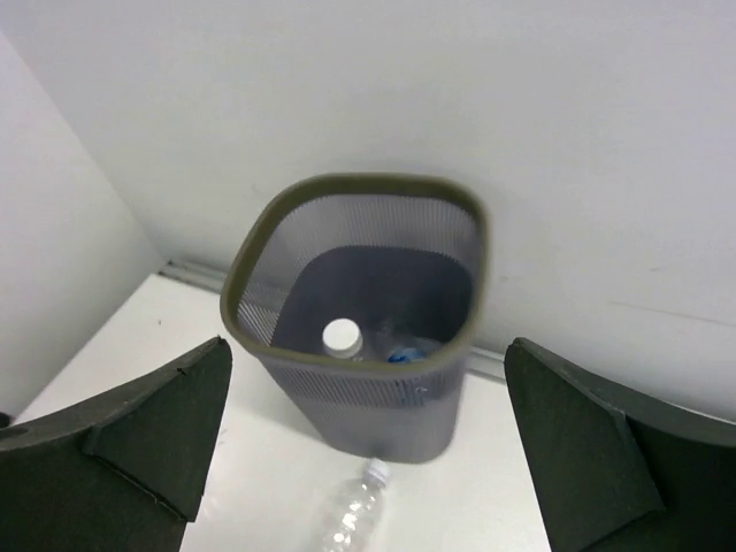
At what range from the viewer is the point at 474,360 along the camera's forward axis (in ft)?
2.333

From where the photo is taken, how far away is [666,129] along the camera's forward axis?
0.392m

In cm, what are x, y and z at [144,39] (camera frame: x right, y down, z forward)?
(-29.7, -30.9, 57.2)

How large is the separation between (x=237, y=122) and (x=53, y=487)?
2.020 ft

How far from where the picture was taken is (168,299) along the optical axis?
864mm

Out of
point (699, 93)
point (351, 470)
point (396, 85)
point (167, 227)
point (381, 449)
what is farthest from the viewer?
point (167, 227)

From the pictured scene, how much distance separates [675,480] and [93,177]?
1.010 metres

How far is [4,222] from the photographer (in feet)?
2.439

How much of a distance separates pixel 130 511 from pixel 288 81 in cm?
52.3

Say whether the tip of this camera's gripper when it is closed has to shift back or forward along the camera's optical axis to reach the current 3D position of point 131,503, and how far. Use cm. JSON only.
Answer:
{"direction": "back", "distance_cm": 6.3}

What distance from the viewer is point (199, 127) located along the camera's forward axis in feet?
2.138

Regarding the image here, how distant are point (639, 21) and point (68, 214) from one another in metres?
0.920

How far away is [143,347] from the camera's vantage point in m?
0.794

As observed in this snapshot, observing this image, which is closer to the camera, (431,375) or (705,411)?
(431,375)

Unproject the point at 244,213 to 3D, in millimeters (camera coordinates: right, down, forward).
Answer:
(-223, -115, 763)

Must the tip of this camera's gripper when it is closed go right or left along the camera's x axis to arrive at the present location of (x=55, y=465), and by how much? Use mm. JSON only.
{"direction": "left", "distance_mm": 44}

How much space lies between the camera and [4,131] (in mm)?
712

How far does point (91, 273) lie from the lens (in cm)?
90.3

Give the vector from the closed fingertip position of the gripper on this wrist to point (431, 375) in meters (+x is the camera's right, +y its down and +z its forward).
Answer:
(0.051, 0.061, 0.247)

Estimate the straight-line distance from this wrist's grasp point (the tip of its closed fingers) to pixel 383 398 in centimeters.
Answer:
28.7

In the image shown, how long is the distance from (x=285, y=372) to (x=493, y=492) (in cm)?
33.2

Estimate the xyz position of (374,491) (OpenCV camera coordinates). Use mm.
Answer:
(-3, 273, 585)

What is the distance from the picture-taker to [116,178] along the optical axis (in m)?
0.861

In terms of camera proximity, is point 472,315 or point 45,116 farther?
point 45,116

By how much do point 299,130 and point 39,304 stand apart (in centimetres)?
62.8

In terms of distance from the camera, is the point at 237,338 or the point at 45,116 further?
the point at 45,116

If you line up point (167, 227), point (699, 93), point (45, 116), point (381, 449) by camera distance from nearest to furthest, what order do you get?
point (699, 93), point (381, 449), point (45, 116), point (167, 227)
